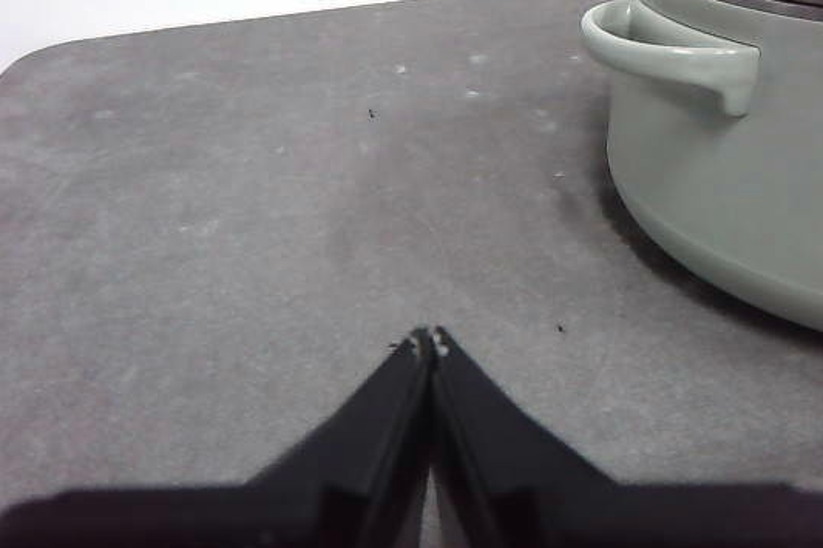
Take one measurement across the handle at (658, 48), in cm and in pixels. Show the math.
True size ≈ 6.7 cm
Opposite edges: (582, 18), (753, 86)
Size in pixels = √((753 - 582)² + (86 - 18)²) = 184 px
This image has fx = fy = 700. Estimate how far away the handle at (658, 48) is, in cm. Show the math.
Depth = focal length × true size / size in pixels = 700 × 6.7 / 184 = 25.5 cm
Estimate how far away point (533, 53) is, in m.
0.593
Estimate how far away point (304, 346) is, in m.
0.315
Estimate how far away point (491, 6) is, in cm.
71.1
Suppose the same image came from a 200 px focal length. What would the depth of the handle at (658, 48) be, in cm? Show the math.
Depth = focal length × true size / size in pixels = 200 × 6.7 / 184 = 7.3 cm
